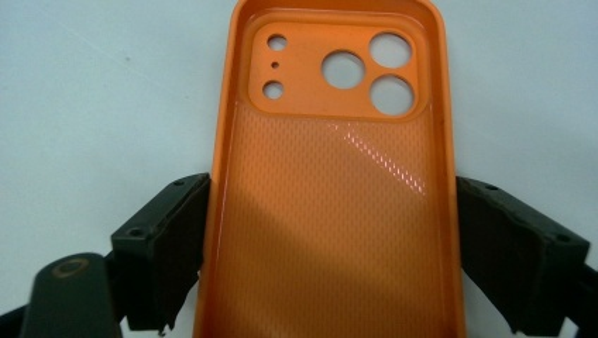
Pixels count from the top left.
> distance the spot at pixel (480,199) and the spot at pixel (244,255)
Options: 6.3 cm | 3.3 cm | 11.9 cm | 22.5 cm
6.3 cm
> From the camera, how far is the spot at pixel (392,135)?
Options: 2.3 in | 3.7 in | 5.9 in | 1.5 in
3.7 in
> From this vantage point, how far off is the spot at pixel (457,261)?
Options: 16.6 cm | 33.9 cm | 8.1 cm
8.1 cm
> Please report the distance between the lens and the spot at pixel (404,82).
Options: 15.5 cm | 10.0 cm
10.0 cm
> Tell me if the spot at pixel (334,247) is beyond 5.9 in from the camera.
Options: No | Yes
No
